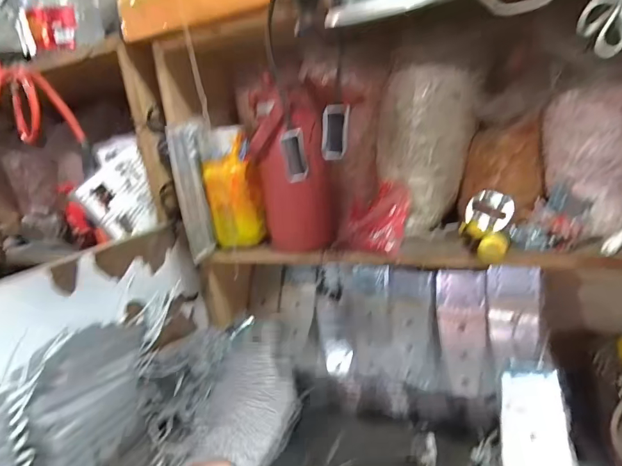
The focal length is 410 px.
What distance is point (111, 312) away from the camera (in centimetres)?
49.6

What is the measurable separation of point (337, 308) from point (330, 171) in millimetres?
208

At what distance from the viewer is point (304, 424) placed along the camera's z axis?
647mm

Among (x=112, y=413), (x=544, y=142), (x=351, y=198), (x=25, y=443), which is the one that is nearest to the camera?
(x=25, y=443)

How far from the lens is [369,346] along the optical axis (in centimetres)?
58.4

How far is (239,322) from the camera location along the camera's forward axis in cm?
62.4

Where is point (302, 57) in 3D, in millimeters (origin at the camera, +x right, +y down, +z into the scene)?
(-12, -240, 561)

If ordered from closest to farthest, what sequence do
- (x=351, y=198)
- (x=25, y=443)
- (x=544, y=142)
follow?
(x=25, y=443) < (x=544, y=142) < (x=351, y=198)

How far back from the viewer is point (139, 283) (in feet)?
1.75

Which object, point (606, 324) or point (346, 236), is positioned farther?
point (606, 324)

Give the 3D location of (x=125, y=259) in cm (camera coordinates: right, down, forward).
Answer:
(-23.4, 3.4, 51.7)

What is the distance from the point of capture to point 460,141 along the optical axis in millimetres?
521

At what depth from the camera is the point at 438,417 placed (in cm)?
62.3

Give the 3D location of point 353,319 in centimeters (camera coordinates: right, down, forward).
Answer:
(6.3, 12.8, 60.4)

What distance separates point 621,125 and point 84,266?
1.997 feet

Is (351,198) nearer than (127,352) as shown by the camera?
No

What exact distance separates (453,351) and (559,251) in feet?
0.62

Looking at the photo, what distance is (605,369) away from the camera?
572 mm

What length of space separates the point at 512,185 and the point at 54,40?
668 millimetres

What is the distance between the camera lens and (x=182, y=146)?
0.54 m

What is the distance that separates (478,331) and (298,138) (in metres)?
0.33

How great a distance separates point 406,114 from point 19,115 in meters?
0.59

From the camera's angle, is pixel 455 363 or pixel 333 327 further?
pixel 333 327
